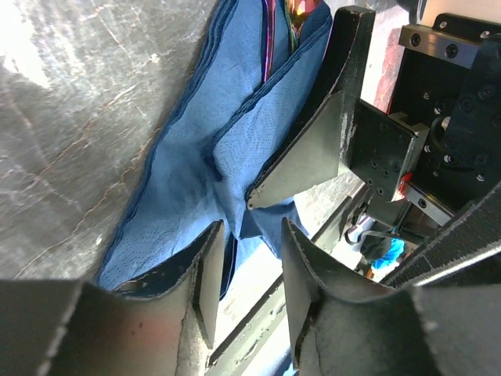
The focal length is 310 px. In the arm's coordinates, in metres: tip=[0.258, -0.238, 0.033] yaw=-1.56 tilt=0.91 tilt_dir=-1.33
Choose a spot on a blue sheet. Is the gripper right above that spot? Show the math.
Blue sheet: at (230, 121)
Spot straight below the gripper: (212, 204)
Error right in the picture ≈ 0.014 m
Error up in the picture ≈ 0.043 m
Picture right, in the arm's axes = (cos(yaw), sin(yaw)) = (cos(-1.56), sin(-1.56)) = (0.011, -1.000)
Picture up, in the arm's axes = (-sin(yaw), cos(yaw)) = (1.000, 0.011)
Move = error right × picture right + error up × picture up = 0.014 × (0.011, -1.000) + 0.043 × (1.000, 0.011) = (0.043, -0.014) m
Target = tip + move = (0.258, -0.238) + (0.043, -0.014) = (0.301, -0.252) m
Distance to move = √(0.043² + (-0.014)²) = 0.045 m
Lined up (within 0.02 m)? 0.045 ≥ 0.02, so no
